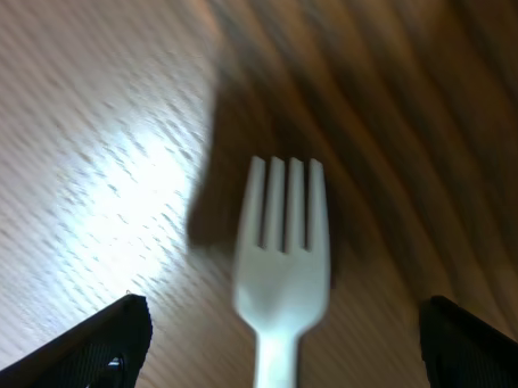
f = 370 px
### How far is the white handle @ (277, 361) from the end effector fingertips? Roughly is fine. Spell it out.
three centimetres

